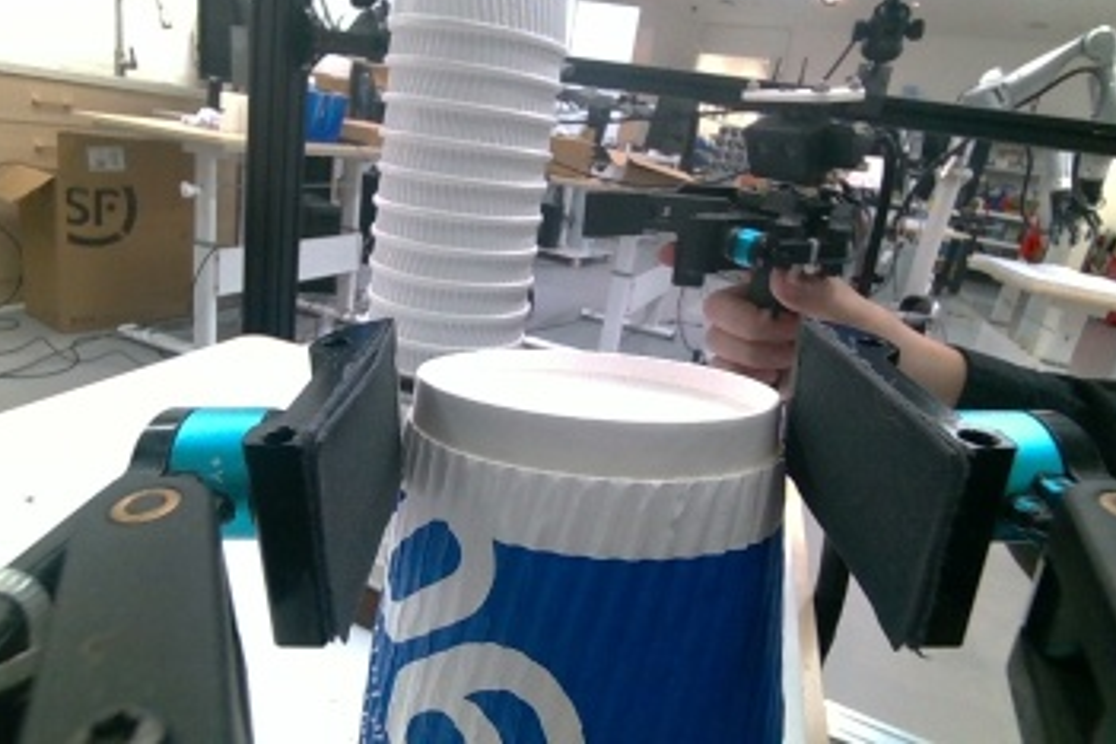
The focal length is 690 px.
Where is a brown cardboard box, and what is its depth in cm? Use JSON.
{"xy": [106, 211], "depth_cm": 230.7}
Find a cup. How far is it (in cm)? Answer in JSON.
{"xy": [577, 624], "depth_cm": 8.0}
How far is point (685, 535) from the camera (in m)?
0.079
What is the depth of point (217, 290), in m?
2.184
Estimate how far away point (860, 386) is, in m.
0.083
